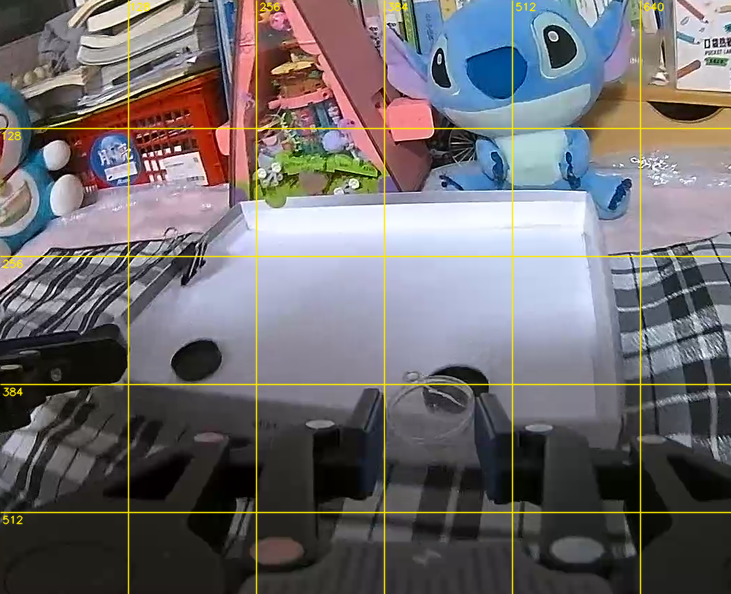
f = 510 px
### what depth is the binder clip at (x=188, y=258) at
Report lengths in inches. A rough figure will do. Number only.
15

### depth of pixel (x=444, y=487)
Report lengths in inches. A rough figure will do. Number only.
8

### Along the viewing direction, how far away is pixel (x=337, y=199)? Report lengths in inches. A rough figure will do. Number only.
17

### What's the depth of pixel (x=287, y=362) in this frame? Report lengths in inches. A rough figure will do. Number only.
12

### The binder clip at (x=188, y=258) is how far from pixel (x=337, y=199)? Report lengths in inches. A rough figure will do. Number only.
5

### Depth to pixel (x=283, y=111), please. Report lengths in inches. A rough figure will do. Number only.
18

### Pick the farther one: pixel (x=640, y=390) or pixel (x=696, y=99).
pixel (x=696, y=99)

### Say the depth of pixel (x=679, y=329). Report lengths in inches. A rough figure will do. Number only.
10

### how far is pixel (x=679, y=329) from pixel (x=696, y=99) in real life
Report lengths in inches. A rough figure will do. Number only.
11

